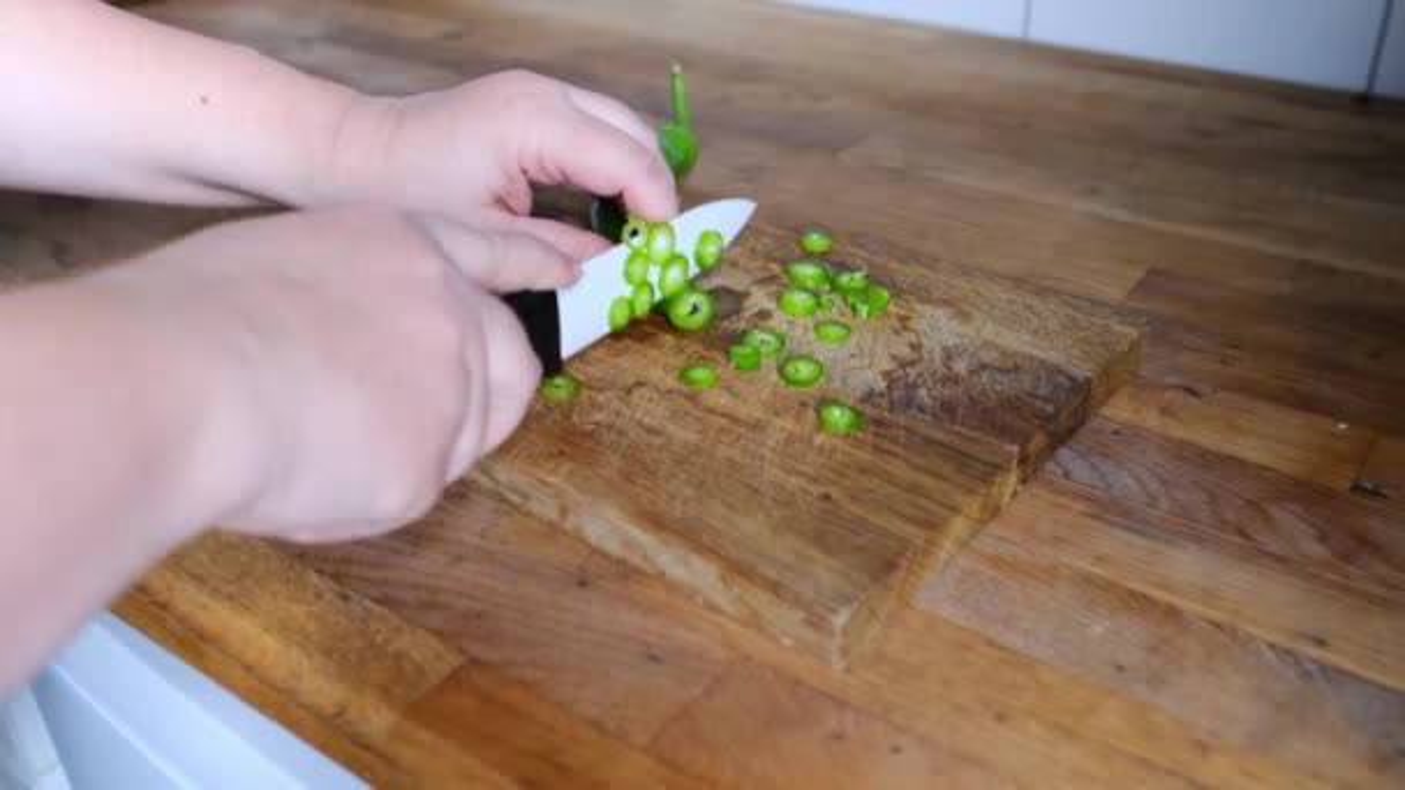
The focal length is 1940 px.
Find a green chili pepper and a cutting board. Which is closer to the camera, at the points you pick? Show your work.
Green chili pepper: at (678, 130), depth ≈ 101.4 cm
Cutting board: at (796, 477), depth ≈ 75.9 cm
Depths: 75.9 < 101.4
Closer to the camera: cutting board
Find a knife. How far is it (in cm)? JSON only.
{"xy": [606, 285], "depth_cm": 82.0}
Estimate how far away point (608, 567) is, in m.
0.75
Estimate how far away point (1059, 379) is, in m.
0.82
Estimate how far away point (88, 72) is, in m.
0.82
